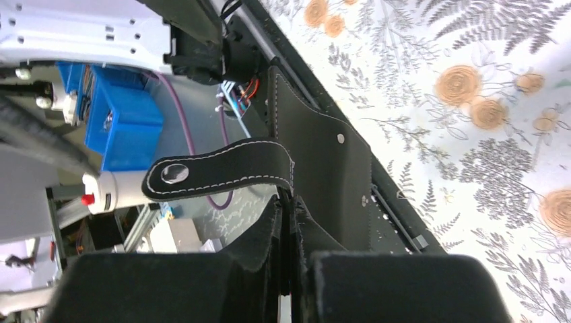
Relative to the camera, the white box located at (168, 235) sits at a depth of 23.1 in.
